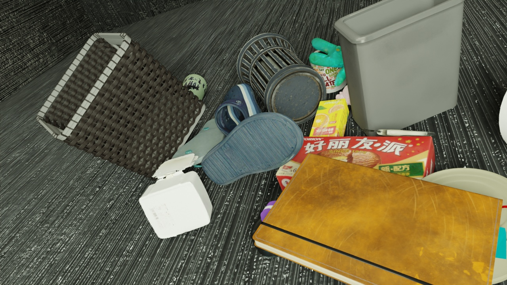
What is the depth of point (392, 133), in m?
0.62
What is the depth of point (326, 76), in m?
0.88
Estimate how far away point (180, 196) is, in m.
0.64
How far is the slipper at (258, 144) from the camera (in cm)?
68.3
